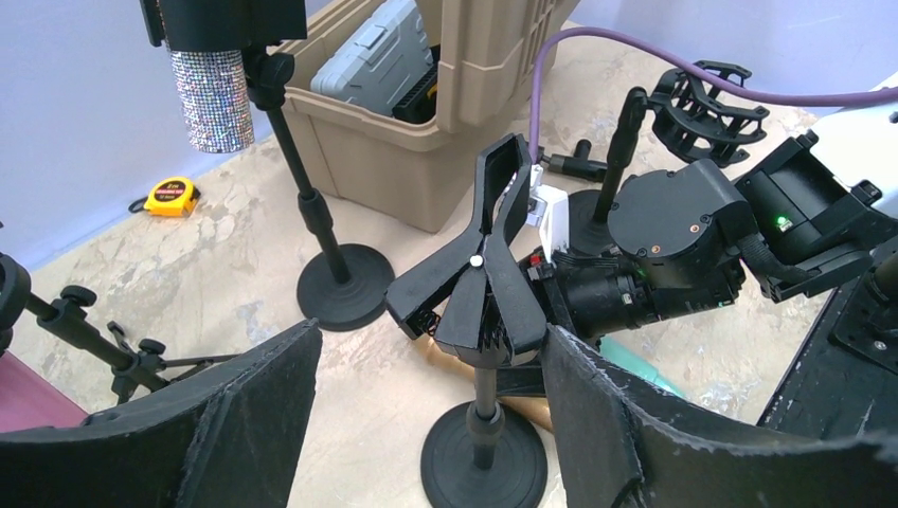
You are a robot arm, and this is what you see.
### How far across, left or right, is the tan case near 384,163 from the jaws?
6.5 centimeters left.

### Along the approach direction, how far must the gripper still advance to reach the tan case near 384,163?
~31.0 centimeters.

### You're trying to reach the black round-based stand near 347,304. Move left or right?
Left.

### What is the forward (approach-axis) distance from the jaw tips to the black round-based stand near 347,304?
~20.7 centimeters.

